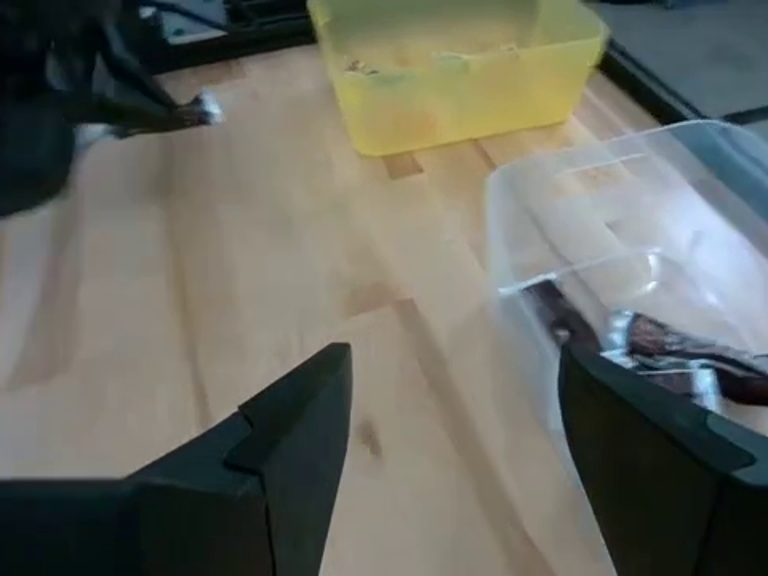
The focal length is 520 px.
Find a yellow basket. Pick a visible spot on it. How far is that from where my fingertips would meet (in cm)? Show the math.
Where the fingertips would meet: at (468, 373), depth ≈ 10.9 cm
Yellow basket: at (455, 71), depth ≈ 32.7 cm
Ahead = object depth - fingertip depth = 32.7 - 10.9 = 21.8 cm
Right of the fingertips ≈ 1.3 cm
Down from the fingertips ≈ -15.2 cm
Straight-line distance = √(ahead² + right² + down²) = √(21.8² + 1.3² + (-15.2)²) = 26.6 cm
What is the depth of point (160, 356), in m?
0.267
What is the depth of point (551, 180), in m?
0.350
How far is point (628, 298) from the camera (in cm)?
28.8
